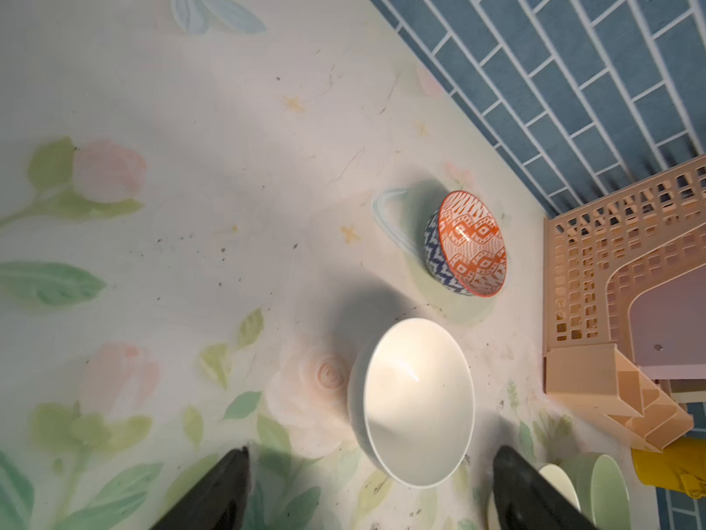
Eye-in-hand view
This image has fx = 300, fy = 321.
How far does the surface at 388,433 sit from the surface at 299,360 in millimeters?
103 millimeters.

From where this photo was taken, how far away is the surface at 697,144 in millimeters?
442 millimeters.

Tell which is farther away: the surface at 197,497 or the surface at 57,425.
The surface at 57,425.

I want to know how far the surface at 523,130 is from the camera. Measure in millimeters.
507 millimeters.

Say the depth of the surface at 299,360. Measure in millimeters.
250 millimeters.

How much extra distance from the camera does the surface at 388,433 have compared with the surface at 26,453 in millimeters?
96 millimeters.

